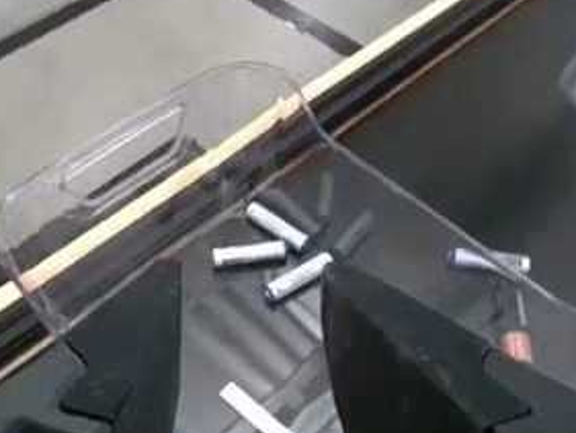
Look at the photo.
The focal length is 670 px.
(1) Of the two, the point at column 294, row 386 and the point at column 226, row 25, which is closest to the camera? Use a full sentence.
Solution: Of the point at column 226, row 25 and the point at column 294, row 386, the one nearer the lens is the point at column 294, row 386.
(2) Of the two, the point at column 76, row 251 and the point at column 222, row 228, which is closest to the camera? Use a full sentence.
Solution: Of the point at column 222, row 228 and the point at column 76, row 251, the one nearer the lens is the point at column 76, row 251.
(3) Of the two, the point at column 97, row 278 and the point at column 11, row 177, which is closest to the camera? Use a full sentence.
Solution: Of the point at column 11, row 177 and the point at column 97, row 278, the one nearer the lens is the point at column 97, row 278.
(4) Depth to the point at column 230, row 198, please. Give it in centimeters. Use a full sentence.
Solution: The distance from the camera to the point at column 230, row 198 is 41.8 cm.
